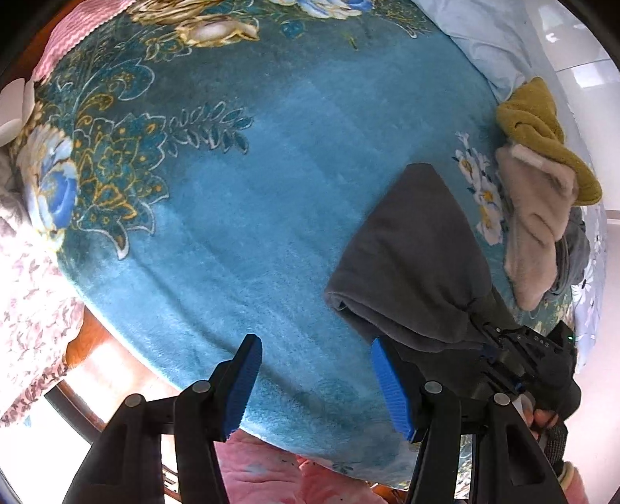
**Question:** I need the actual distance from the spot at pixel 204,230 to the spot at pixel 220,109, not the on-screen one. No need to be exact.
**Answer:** 14 centimeters

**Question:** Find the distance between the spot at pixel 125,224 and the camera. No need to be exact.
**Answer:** 20 centimeters

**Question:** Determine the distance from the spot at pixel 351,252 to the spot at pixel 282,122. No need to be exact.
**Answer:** 16 centimeters

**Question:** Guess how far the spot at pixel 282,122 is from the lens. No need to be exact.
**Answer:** 24 centimeters

